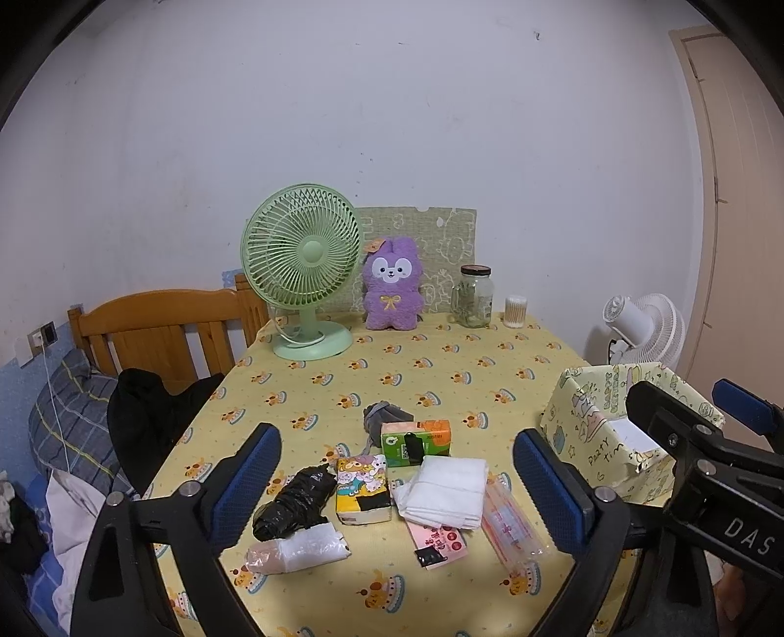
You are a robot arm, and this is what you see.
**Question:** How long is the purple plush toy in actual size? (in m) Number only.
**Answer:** 0.218

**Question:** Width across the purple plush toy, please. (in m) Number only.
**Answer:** 0.122

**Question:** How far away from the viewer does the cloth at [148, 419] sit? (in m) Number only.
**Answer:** 0.575

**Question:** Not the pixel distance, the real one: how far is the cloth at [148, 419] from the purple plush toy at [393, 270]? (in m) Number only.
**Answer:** 0.745

